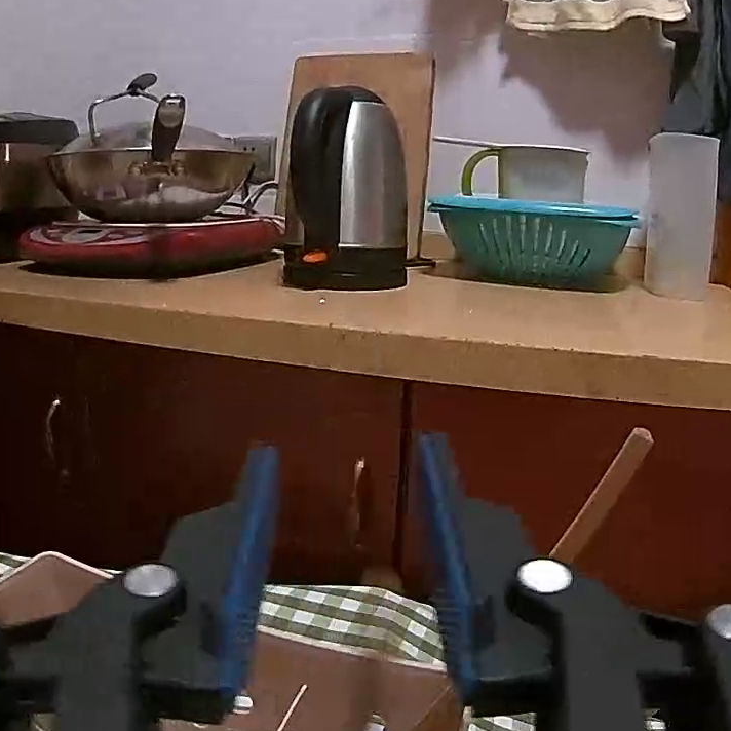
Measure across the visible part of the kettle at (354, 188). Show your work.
Physical size ≈ 13.2 cm
Edges: (289, 187), (404, 189)
Size in pixels = √((404 - 289)² + (189 - 187)²) = 115 px
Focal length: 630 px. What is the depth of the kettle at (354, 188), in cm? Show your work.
Depth = focal length × physical size / size in pixels = 630 × 13.2 / 115 = 72.3 cm
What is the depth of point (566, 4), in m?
0.848
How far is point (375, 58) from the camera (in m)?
1.017
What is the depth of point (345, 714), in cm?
19.7
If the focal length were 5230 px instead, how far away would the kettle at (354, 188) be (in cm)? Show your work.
Depth = focal length × physical size / size in pixels = 5230 × 13.2 / 115 = 600.3 cm
